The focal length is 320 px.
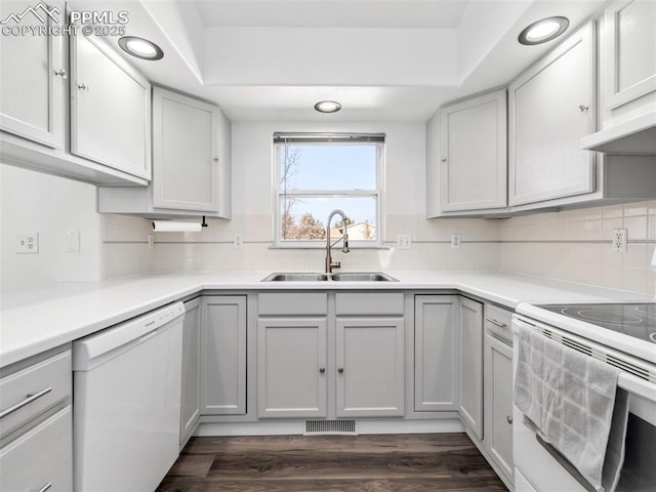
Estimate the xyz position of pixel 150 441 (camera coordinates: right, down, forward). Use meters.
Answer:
(-0.71, 0.77, 1.27)

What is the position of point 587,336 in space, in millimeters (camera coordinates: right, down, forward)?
(706, 246, 871)

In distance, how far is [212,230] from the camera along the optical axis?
2523 millimetres

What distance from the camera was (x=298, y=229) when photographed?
2.62 metres

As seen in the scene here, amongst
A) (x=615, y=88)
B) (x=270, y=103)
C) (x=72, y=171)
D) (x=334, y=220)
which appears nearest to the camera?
(x=615, y=88)

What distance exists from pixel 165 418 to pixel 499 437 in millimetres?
1509

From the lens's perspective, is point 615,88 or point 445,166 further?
point 445,166

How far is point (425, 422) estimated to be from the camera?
195 centimetres

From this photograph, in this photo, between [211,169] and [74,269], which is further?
[211,169]

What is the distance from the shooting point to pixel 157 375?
4.33 ft

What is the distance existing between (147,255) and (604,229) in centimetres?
285

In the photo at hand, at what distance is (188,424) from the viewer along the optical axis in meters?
1.73

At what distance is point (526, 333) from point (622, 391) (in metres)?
0.37

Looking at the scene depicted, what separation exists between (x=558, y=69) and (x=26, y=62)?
2164 millimetres

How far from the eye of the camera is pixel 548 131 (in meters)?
1.58

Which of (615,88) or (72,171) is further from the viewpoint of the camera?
(72,171)

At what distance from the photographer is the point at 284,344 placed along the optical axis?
1.88 meters

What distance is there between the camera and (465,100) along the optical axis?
2105mm

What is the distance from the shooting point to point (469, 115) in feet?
6.86

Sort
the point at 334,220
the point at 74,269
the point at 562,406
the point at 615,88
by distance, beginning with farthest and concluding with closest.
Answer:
the point at 334,220, the point at 74,269, the point at 615,88, the point at 562,406

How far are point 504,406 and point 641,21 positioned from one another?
1575 millimetres

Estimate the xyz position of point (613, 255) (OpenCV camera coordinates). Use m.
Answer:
(1.39, 0.05, 1.56)

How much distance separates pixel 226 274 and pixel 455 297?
159cm
